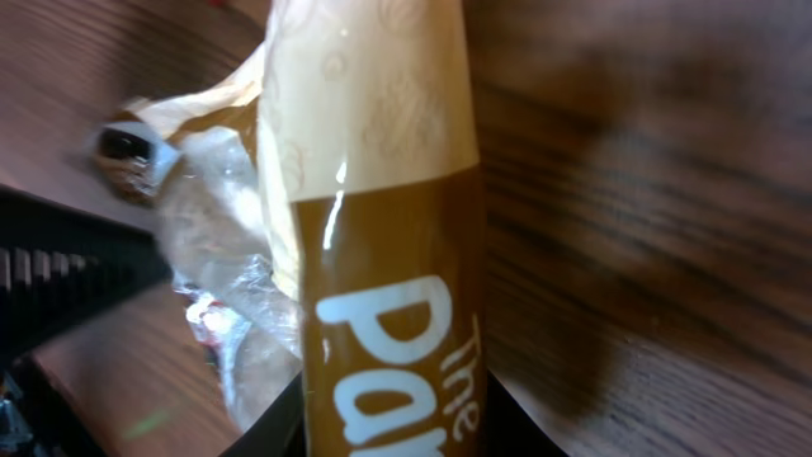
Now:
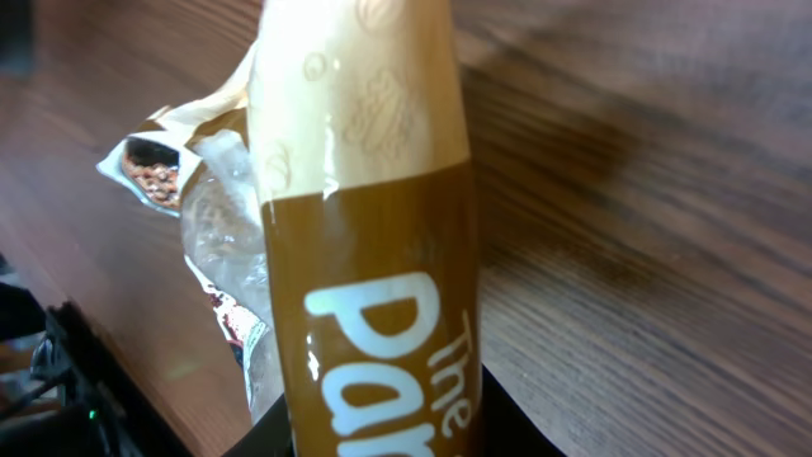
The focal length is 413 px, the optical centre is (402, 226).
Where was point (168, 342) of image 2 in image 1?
[120, 400]
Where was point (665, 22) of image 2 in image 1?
[613, 7]
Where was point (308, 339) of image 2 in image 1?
moved
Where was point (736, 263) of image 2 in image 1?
[738, 332]
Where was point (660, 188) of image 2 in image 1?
[628, 232]
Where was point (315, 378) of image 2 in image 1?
moved
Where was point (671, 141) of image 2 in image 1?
[637, 169]
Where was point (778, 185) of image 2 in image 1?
[789, 227]
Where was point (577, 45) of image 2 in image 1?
[504, 46]
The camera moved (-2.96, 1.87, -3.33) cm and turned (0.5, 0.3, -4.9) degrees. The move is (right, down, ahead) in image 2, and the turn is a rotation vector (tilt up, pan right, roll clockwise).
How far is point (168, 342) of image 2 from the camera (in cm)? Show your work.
Same point in image 1: (120, 400)
Lens distortion: small
Corrected for the turn = (120, 400) rotated by (-0.5, -0.3, 4.9) degrees = (102, 380)
Shift in x = 102 - 168 = -66 px
Pixels from centre = 102 - 402 = -300 px
Depth = (focal length * move right - pixels from centre * move ahead) / shift = (413 * (-2.96) - (-300) * (-3.33)) / (-66) = (-1222.48 - 999) / (-66) = -2221.48 / (-66) = 33.7 cm
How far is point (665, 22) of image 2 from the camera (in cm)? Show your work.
Same point in image 1: (613, 7)
Lens distortion: small
Corrected for the turn = (613, 7) rotated by (-0.5, -0.3, 4.9) degrees = (627, 31)
Shift in x = 627 - 665 = -38 px
Pixels from centre = 627 - 402 = 225 px
Depth = (focal length * move right - pixels from centre * move ahead) / shift = (413 * (-2.96) - 225 * (-3.33)) / (-38) = (-1222.48 - (-749.25)) / (-38) = -473.23 / (-38) = 12.5 cm
